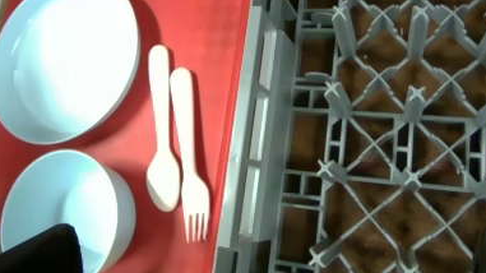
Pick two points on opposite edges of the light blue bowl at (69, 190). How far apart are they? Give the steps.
Actual span ≈ 11.5 cm
Edges: (12, 189), (130, 236)
Span in pixels = √((130 − 12)² + (236 − 189)²) = 127 px
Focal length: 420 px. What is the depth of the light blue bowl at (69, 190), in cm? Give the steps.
Depth = focal length × actual span ÷ span in pixels = 420 × 11.5 ÷ 127 = 38.0 cm
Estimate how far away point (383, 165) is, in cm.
32.5
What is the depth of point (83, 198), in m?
0.391
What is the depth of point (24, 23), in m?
0.466
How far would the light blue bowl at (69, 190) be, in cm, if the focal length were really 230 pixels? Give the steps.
Depth = focal length × actual span ÷ span in pixels = 230 × 11.5 ÷ 127 = 20.8 cm
